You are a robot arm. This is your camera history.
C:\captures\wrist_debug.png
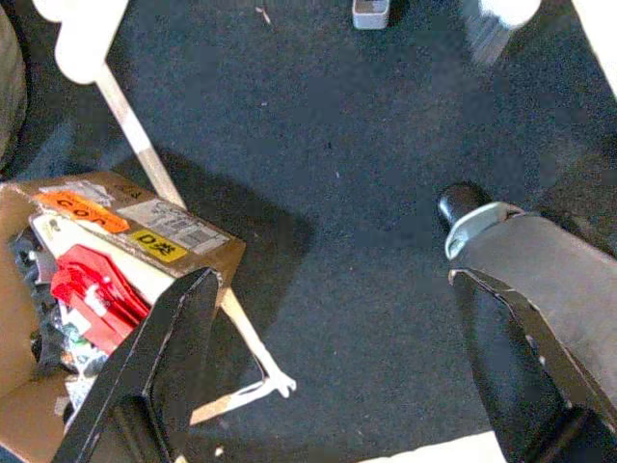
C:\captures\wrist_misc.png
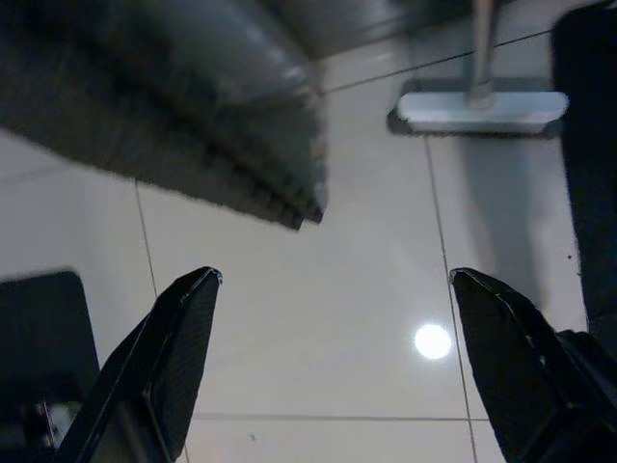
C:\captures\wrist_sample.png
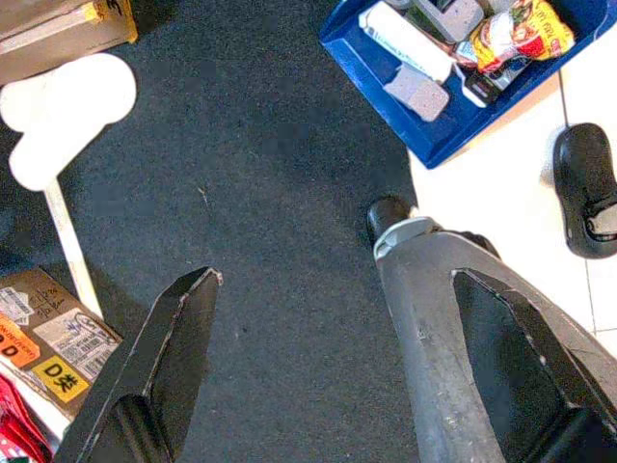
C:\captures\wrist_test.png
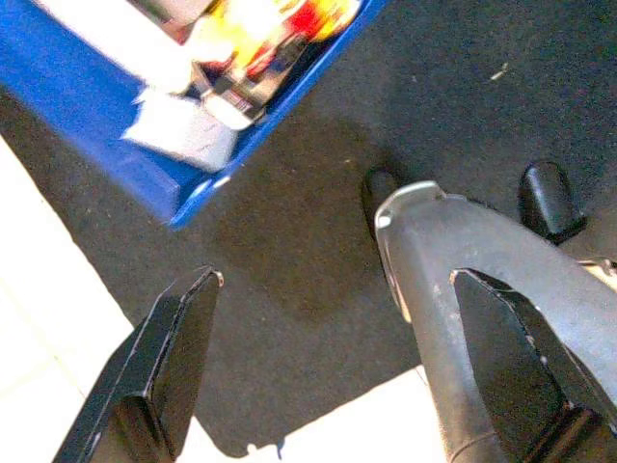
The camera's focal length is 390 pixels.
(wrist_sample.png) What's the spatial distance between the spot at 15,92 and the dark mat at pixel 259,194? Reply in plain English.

approx 46 cm

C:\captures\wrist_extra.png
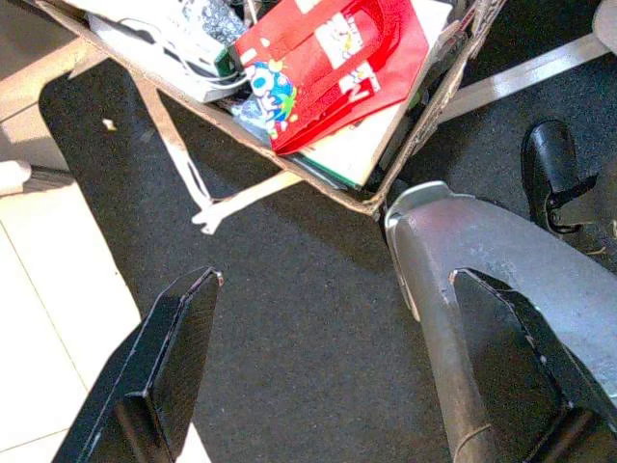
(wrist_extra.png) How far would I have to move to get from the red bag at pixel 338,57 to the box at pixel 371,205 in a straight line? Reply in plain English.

Looks like 16 cm.

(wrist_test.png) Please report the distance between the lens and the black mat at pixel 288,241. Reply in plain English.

I'd say 66 cm.

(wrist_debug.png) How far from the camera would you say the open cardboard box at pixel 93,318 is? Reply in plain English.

About 57 cm from the camera.

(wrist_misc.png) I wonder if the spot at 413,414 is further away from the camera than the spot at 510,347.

yes

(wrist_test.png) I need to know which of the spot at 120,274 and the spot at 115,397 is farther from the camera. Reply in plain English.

The spot at 120,274, I'd say.

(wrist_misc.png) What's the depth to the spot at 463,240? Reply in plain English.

Approximately 65 cm.

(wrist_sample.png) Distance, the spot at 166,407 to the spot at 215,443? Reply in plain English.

79 cm or so.

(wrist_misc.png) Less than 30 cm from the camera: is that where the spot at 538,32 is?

no

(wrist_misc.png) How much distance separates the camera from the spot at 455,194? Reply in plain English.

Depth: 65 cm.

